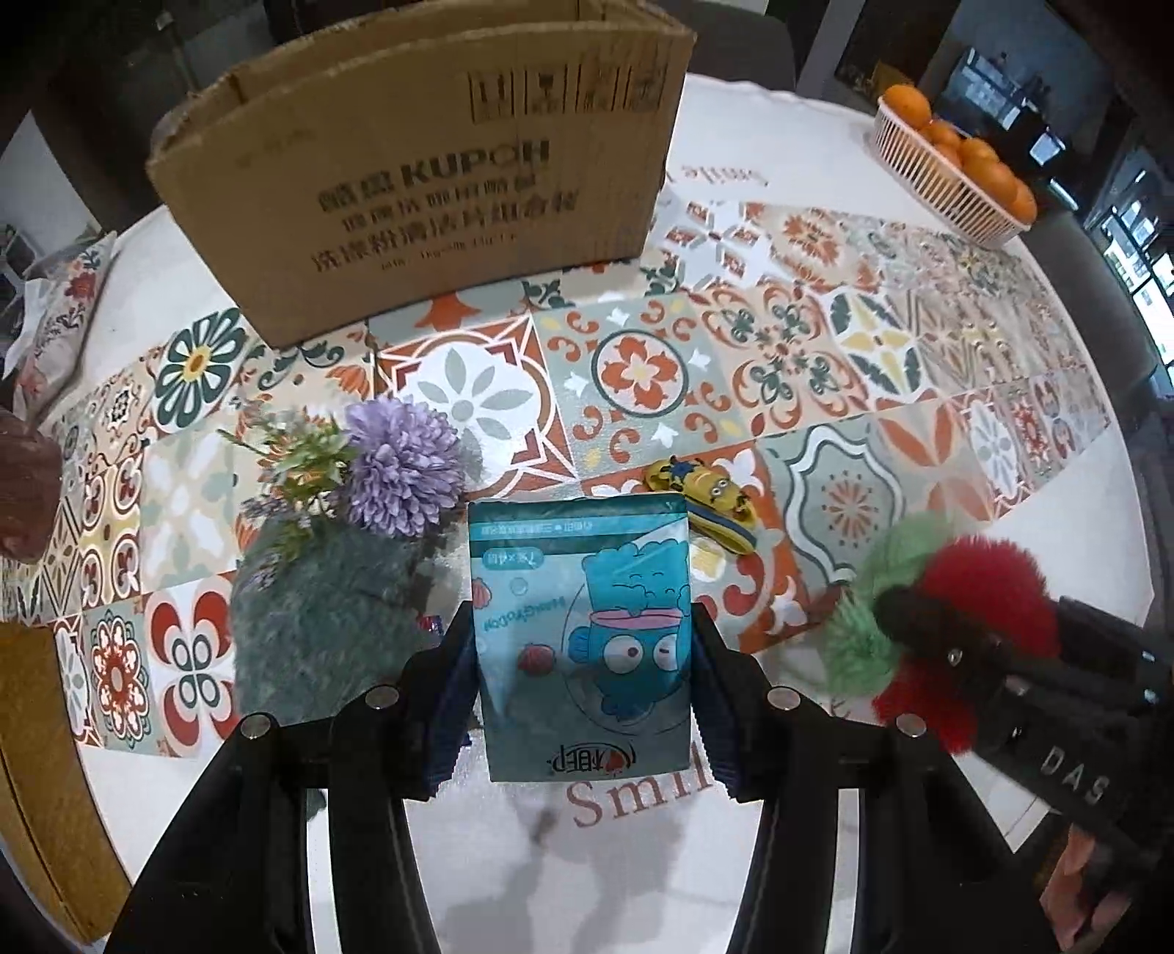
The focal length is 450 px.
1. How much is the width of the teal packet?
Roughly 5 centimetres.
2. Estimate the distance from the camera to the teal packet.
Roughly 10 centimetres.
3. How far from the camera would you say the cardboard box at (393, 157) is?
Roughly 13 centimetres.
